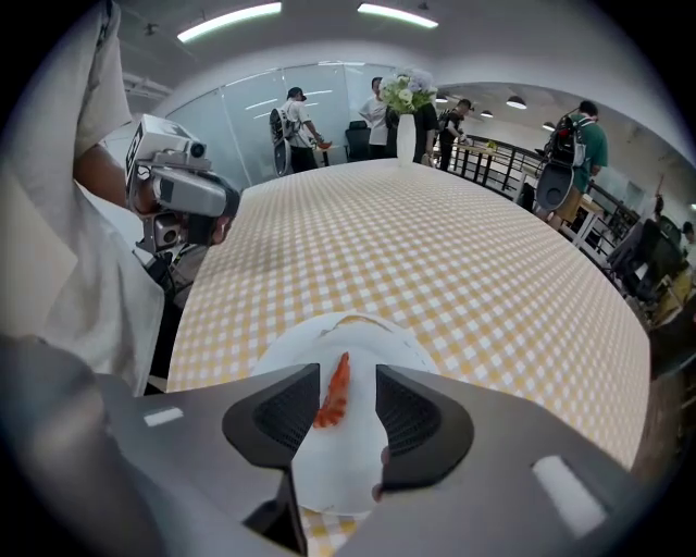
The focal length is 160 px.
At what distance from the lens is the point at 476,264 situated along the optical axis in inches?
7.74

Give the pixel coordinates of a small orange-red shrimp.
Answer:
[332,394]

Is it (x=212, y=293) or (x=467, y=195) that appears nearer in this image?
(x=212, y=293)

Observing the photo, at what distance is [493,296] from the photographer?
0.161m

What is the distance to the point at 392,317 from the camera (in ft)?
0.526

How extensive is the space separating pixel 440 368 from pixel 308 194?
49.1 centimetres

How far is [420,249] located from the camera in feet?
0.745

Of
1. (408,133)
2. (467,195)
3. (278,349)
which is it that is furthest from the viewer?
(408,133)

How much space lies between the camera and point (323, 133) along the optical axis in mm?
2438

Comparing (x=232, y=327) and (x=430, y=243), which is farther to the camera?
(x=430, y=243)

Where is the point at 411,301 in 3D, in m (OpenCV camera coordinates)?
(0.068, 0.023, 0.170)

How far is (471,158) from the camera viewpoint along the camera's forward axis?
2.386 m

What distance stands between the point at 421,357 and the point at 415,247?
0.525 ft

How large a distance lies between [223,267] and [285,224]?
145 millimetres

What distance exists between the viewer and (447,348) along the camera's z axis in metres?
0.132

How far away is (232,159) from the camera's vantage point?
2.068 meters

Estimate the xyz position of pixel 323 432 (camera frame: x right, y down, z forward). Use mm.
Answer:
(-20, 123, 105)

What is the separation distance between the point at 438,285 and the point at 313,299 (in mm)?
148

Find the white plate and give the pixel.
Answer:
(355, 462)
